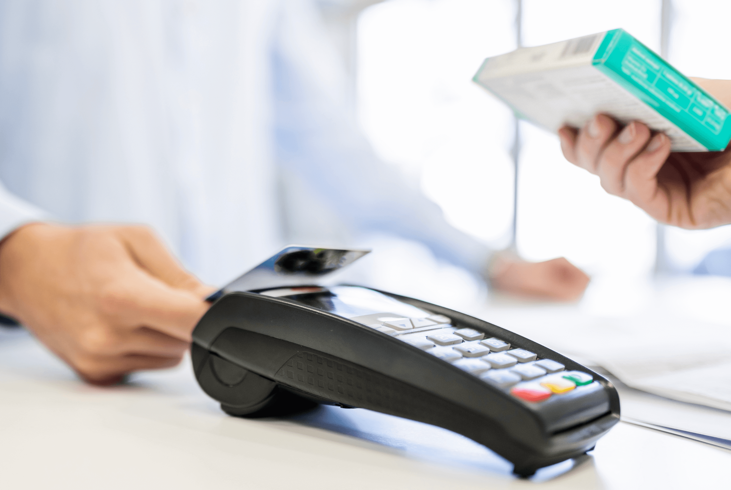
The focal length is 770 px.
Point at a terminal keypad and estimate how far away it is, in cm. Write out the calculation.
Position in the image: (486, 358)
Endpoints: (368, 325), (591, 382)
Apparent size = sqrt((591 - 368)^2 + (382 - 325)^2) = 230 px
True size ≈ 8.4 cm
Depth = focal length * true size / apparent size = 770 * 8.4 / 230 = 28.1 cm
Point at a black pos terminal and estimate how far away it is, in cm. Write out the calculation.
Position in the image: (391, 363)
Endpoints: (204, 316), (616, 418)
Apparent size = sqrt((616 - 204)^2 + (418 - 316)^2) = 424 px
True size ≈ 15.9 cm
Depth = focal length * true size / apparent size = 770 * 15.9 / 424 = 28.9 cm
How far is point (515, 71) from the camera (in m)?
0.371
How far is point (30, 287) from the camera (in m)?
0.408
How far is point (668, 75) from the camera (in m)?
0.337
